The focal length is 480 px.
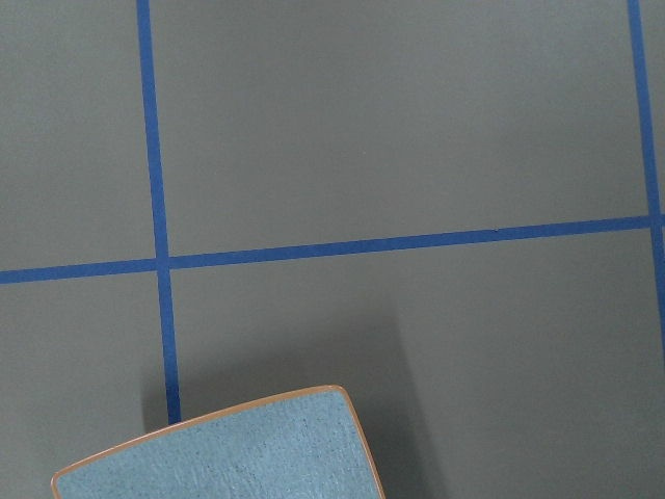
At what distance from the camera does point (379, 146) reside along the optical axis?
39.3 centimetres

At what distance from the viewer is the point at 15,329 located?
381 mm

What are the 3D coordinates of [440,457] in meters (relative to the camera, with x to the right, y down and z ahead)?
(0.087, 0.167, 0.390)

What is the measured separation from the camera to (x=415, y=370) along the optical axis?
39.1cm

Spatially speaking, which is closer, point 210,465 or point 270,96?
point 210,465

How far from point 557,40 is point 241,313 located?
0.34 meters

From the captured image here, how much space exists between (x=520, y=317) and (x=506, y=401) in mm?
69

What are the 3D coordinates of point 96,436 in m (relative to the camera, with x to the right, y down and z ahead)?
(-0.187, 0.146, 0.382)

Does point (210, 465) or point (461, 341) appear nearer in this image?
point (210, 465)

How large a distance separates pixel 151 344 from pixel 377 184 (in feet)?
0.73

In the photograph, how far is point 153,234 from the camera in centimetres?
38.6

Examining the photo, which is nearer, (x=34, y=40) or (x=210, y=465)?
(x=210, y=465)

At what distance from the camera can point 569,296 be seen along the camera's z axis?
15.57 inches

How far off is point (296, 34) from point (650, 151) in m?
0.31

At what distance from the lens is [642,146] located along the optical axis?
1.310 ft

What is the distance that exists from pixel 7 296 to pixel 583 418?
47.4 centimetres

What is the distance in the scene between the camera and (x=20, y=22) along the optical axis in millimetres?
386

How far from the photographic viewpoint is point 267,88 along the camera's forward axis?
0.39 m

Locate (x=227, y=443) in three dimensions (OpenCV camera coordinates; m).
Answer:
(-0.072, 0.131, 0.330)

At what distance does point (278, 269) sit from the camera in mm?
389

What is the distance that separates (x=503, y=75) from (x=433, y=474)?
331 millimetres
